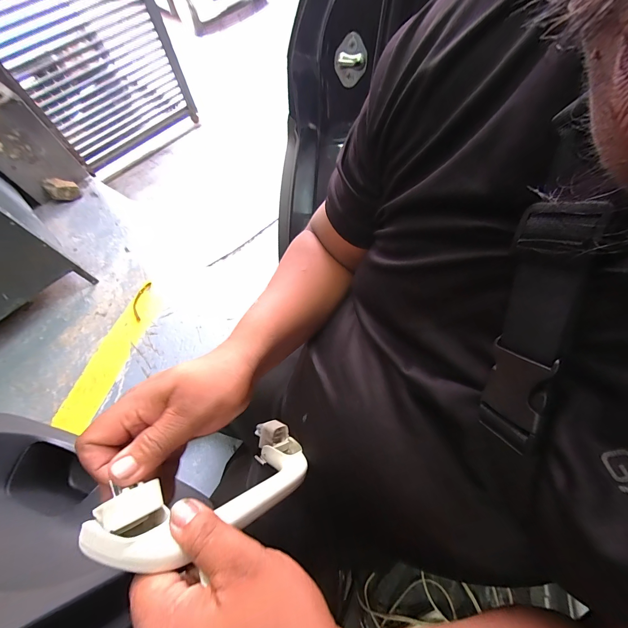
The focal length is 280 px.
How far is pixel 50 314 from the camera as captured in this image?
4.138 ft

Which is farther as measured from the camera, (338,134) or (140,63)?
(140,63)

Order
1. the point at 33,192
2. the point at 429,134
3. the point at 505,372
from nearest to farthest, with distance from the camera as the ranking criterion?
the point at 505,372, the point at 429,134, the point at 33,192

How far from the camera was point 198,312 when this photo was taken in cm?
130.3

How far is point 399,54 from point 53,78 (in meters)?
2.606

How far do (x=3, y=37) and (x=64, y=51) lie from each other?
27.8 centimetres

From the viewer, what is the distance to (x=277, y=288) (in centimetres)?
32.8

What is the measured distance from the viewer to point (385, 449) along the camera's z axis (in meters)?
0.242

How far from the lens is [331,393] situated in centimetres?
28.2

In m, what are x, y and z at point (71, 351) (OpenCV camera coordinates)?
(-1.011, 0.154, 1.174)

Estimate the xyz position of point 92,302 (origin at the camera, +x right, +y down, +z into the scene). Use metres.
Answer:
(-0.994, -0.049, 1.263)

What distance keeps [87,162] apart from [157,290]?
4.960ft

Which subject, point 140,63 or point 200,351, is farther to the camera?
point 140,63

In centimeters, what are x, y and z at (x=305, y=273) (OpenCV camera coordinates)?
(-1.1, -4.8, 33.9)

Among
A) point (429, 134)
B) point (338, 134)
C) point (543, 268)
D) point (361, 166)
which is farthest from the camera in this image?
point (338, 134)

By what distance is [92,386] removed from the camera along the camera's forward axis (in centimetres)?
112.7

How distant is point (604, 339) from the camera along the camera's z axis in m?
0.126

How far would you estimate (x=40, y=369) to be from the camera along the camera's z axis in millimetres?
1140

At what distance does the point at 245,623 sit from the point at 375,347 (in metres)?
0.195

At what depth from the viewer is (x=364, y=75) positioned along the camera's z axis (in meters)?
0.441

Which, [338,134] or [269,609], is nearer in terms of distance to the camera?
[269,609]

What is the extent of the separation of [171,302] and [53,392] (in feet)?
1.836

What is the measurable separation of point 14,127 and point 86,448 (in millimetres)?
1879
